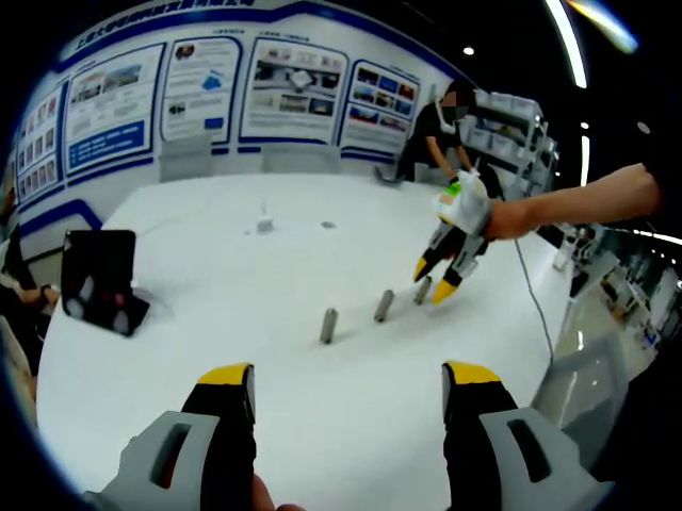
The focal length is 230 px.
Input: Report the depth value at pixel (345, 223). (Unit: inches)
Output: 24.3 in
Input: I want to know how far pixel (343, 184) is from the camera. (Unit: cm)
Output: 98.6 cm
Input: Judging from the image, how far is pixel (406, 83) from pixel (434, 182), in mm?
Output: 1545 mm
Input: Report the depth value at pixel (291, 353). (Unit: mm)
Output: 259 mm
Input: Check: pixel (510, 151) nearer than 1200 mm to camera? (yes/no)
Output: no
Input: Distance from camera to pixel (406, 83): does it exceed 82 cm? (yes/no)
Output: yes
